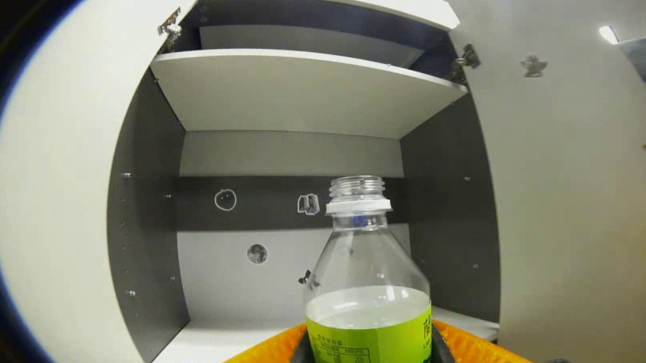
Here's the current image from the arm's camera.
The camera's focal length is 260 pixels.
Q1. checking depth order, pixel [201, 39] or pixel [546, 265] nearer the camera?
A1. Pixel [546, 265]

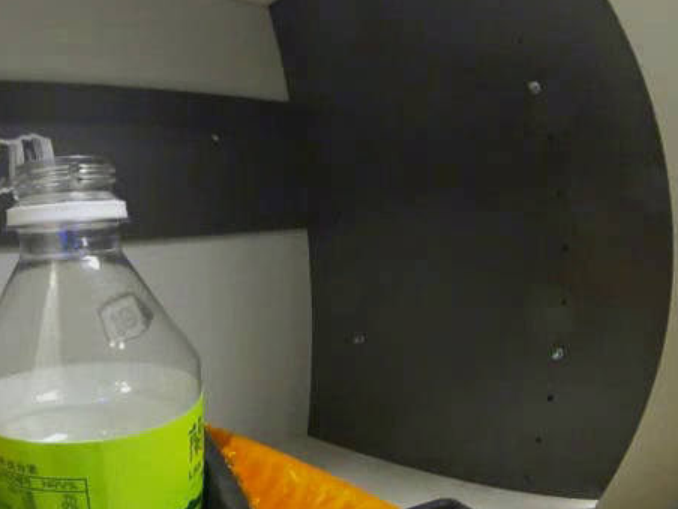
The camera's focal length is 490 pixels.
Q2. checking depth order, pixel [399, 442] or pixel [27, 440] nearer the camera?
A2. Pixel [27, 440]

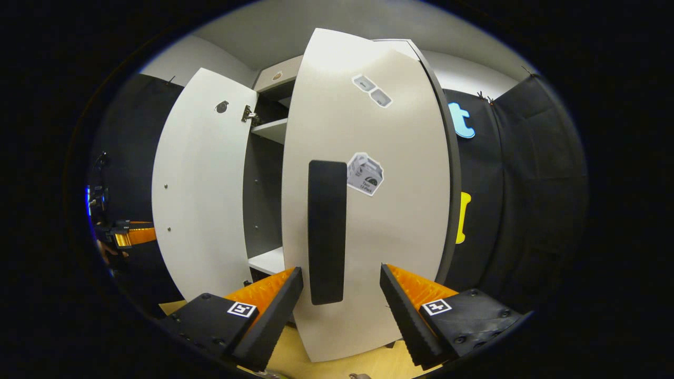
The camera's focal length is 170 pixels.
Q3. checking depth order, pixel [269, 121] or pixel [237, 82] nearer the camera?
A3. Pixel [237, 82]

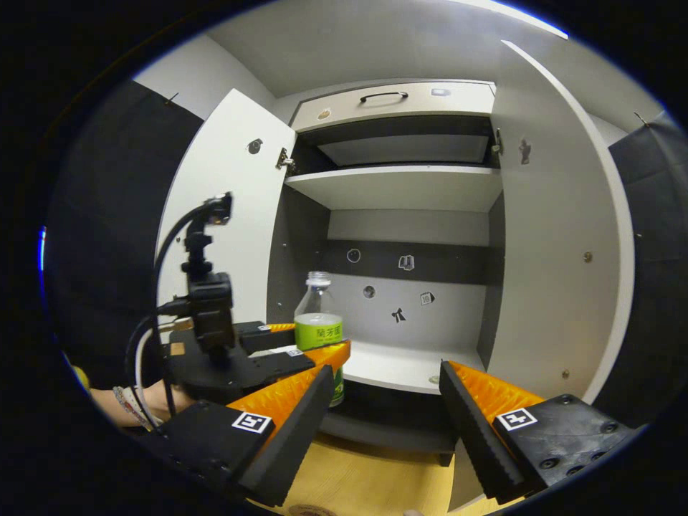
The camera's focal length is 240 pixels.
Q4. checking depth order, pixel [337, 142] or pixel [223, 159] nearer the camera?
A4. Pixel [223, 159]

